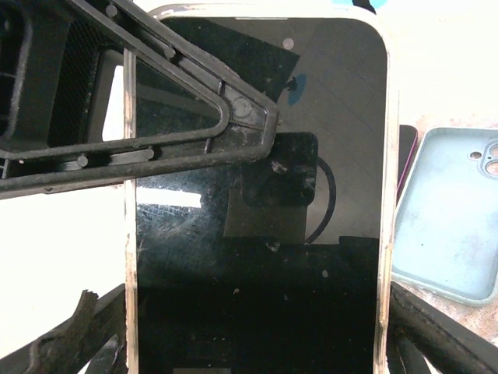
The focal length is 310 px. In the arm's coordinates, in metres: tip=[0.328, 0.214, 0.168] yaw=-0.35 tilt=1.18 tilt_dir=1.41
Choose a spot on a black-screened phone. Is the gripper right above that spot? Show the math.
Black-screened phone: pixel (312, 273)
Spot straight below the gripper: (258, 298)
Error right in the picture ≈ 0.019 m
Error up in the picture ≈ 0.003 m
Picture right, in the arm's axes = (cos(yaw), sin(yaw)) = (cos(-0.35), sin(-0.35)) = (0.939, -0.343)
Picture up, in the arm's axes = (-sin(yaw), cos(yaw)) = (0.343, 0.939)
Move = error right * picture right + error up * picture up = 0.019 * (0.939, -0.343) + 0.003 * (0.343, 0.939) = (0.019, -0.004) m
Goal = tip + move = (0.328, 0.214) + (0.019, -0.004) = (0.347, 0.210) m
Length of the move = sqrt(0.019^2 + (-0.004)^2) = 0.019 m
Lined up (within 0.02 m)? 0.019 < 0.02, so yes
